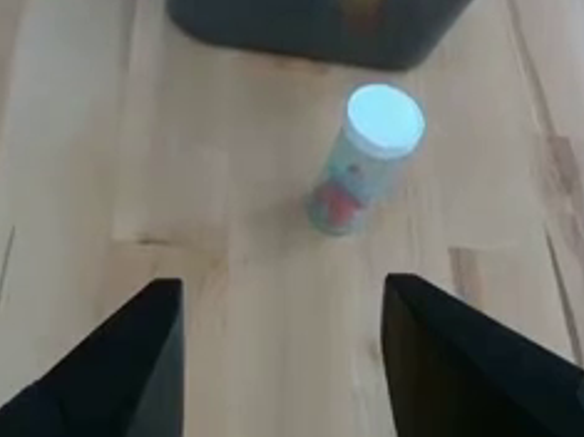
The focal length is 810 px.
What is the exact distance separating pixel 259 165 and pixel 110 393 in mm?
252

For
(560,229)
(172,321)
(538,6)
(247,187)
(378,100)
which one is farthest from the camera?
(538,6)

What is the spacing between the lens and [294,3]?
32.4cm

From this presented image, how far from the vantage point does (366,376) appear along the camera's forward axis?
0.285m

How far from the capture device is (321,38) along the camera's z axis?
0.343 metres

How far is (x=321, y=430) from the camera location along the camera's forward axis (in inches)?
10.62

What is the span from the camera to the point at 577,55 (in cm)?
40.3

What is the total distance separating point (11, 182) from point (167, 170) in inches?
2.30

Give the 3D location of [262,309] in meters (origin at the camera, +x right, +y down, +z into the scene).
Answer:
(-0.011, 0.032, 0.288)

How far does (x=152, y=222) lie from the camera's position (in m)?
0.294

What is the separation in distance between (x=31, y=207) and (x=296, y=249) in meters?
0.099

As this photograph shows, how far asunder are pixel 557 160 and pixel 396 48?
0.086m

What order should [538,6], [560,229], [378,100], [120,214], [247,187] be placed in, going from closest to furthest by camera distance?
[378,100]
[120,214]
[247,187]
[560,229]
[538,6]

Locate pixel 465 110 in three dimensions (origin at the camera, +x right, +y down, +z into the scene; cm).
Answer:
(7.6, -4.8, 36.5)

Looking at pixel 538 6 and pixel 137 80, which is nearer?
pixel 137 80

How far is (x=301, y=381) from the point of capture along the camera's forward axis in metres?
0.277

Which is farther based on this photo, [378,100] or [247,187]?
[247,187]

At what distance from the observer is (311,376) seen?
279mm

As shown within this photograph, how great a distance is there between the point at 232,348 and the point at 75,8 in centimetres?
16.5

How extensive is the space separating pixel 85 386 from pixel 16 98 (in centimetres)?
26.0

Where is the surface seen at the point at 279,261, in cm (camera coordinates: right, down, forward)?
(-0.5, 1.6, 29.9)

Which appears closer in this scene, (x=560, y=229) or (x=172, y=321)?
(x=172, y=321)

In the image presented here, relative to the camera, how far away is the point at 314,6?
1.070 feet
